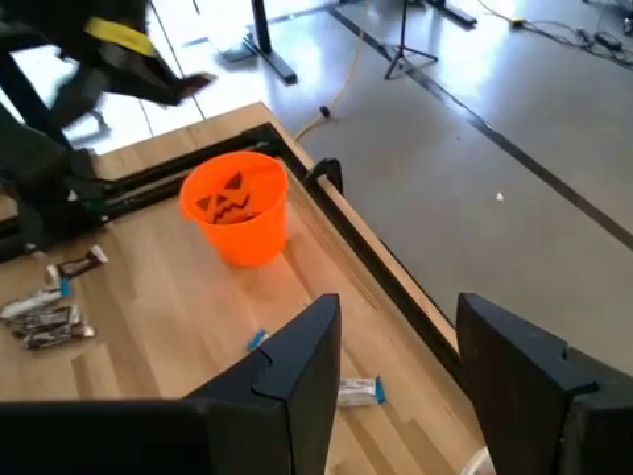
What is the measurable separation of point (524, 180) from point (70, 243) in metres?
1.845

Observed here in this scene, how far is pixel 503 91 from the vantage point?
7.820ft

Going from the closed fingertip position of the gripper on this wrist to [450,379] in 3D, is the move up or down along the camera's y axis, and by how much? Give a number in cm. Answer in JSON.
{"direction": "down", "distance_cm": 16.1}

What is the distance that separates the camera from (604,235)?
1.684m

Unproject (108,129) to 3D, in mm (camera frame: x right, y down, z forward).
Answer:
(-1087, -567, 2378)

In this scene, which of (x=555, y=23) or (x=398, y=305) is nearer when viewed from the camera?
(x=398, y=305)

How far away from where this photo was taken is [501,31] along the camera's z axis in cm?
284.2

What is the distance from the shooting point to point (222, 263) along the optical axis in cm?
67.1

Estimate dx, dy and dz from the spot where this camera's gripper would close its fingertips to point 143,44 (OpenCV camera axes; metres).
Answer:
(-0.181, -0.195, 0.302)

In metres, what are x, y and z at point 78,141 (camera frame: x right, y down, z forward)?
(-1.201, -0.486, 2.307)

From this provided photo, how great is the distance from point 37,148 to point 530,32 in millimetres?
3157

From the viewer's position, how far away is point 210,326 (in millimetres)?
606

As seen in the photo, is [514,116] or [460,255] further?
[514,116]

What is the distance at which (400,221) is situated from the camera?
1.834 m

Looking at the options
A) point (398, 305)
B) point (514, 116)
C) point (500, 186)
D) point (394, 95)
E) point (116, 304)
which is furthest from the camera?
point (394, 95)

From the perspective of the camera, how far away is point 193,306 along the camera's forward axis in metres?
0.628

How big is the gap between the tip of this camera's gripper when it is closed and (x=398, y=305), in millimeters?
499

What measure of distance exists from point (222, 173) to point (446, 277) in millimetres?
1190

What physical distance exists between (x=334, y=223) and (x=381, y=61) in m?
2.285

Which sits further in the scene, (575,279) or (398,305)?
(575,279)

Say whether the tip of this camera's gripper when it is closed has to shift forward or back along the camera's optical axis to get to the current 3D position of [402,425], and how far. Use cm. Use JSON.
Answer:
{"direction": "forward", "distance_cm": 38.9}

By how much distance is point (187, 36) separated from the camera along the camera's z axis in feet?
9.751

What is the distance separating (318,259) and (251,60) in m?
2.452

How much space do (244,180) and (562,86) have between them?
2451 millimetres

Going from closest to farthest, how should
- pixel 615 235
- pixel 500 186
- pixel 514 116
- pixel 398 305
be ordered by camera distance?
pixel 398 305
pixel 615 235
pixel 500 186
pixel 514 116

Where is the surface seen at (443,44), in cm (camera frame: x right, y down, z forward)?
(85.1, -129.2, 277.1)

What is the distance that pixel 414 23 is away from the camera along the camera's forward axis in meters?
2.979
